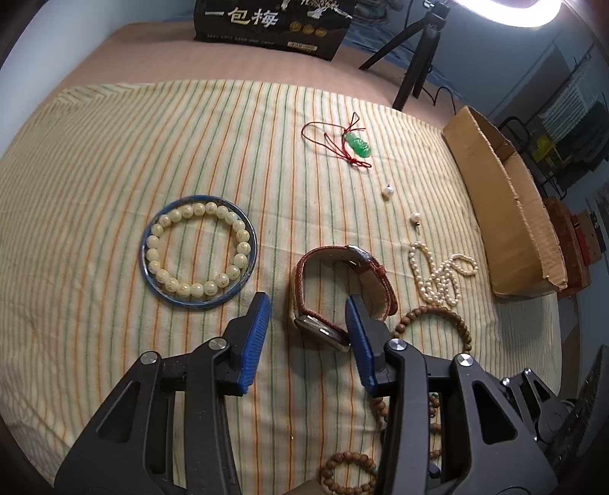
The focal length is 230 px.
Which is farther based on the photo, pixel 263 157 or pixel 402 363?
pixel 263 157

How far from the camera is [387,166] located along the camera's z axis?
203 millimetres

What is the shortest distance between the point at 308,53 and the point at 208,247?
34.5 cm

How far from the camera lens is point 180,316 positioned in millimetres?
107

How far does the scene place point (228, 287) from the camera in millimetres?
121

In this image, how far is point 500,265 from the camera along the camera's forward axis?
6.80 inches

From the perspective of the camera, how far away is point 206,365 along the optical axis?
65mm

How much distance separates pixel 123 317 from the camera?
3.73 inches

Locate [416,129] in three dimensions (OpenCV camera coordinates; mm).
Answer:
(147, -147, 261)

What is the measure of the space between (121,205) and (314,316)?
0.451 ft

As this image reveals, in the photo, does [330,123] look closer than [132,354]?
No

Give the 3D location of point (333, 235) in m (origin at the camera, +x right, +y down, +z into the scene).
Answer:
(0.018, -0.003, 0.153)

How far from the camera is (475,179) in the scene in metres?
0.21

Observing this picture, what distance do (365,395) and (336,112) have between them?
0.816 feet

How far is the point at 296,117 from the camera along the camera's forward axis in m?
0.20

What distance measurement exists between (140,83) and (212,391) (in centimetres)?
28.4

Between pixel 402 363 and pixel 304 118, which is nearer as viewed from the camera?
pixel 402 363
